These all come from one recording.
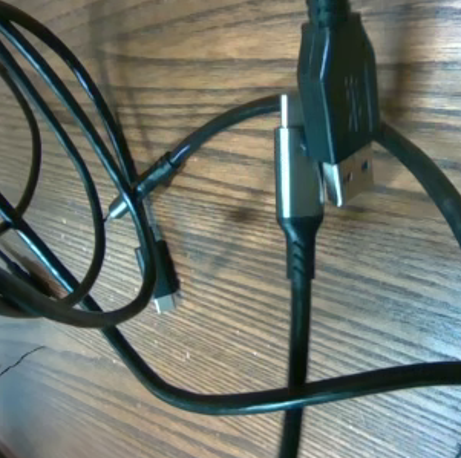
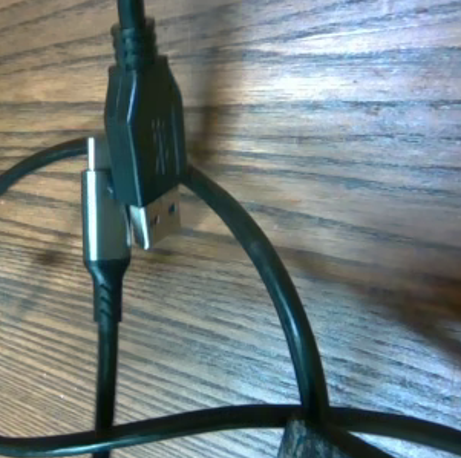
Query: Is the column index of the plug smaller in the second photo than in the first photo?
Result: Yes
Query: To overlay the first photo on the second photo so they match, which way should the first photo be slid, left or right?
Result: Left
